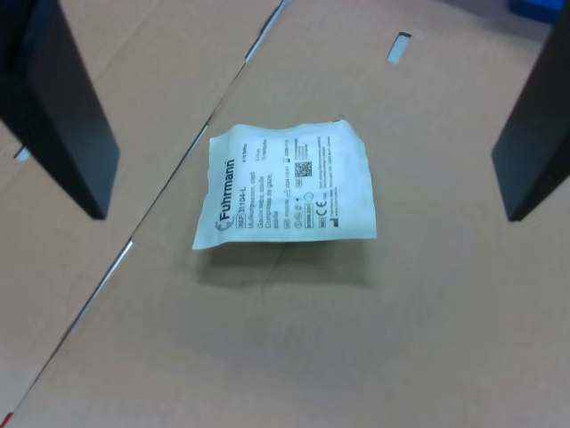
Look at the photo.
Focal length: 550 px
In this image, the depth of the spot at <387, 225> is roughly 28.6 centimetres.
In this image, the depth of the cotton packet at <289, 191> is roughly 26.0 centimetres.
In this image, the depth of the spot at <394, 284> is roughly 26.9 centimetres.
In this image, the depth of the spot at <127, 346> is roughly 25.2 centimetres.
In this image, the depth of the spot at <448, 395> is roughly 24.4 centimetres.
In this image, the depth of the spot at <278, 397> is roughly 24.2 centimetres.
